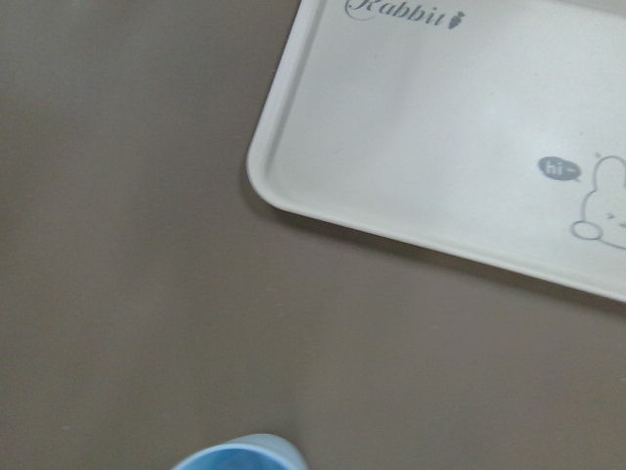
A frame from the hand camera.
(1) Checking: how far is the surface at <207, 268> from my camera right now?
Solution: Approximately 29.5 cm.
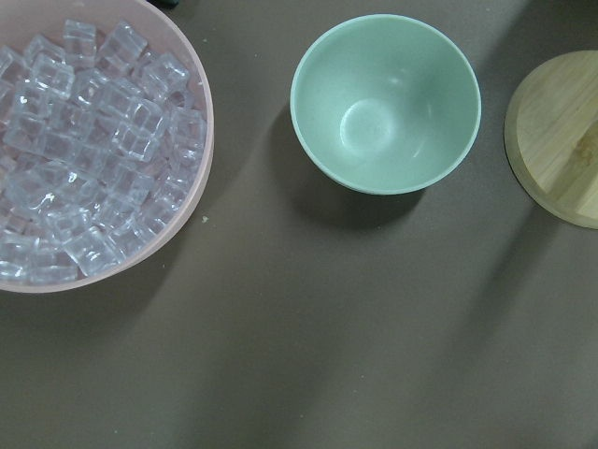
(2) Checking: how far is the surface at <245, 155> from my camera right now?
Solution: Approximately 35.9 cm.
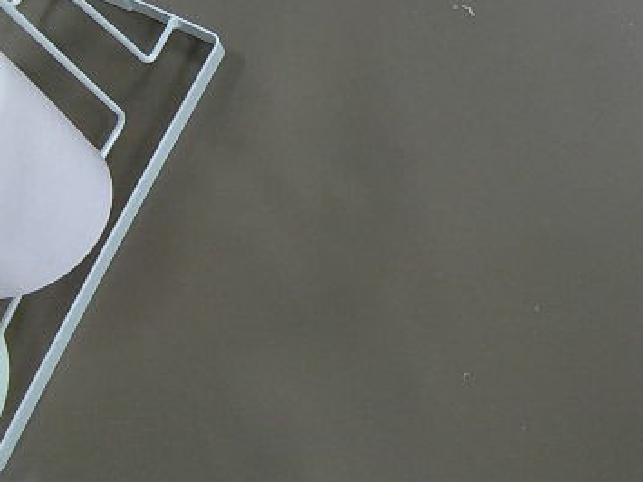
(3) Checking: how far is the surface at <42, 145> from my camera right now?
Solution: Approximately 29.2 cm.
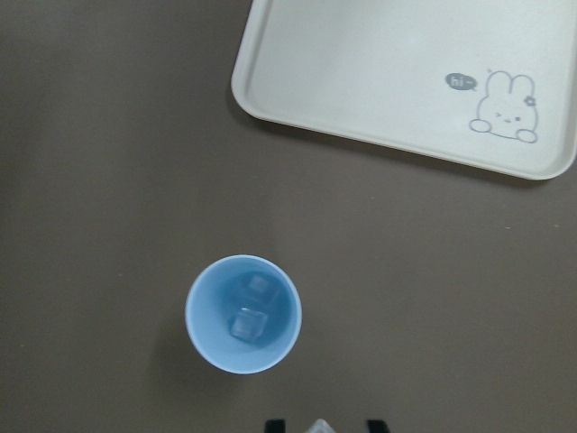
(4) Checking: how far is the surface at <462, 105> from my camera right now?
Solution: Approximately 37.7 cm.
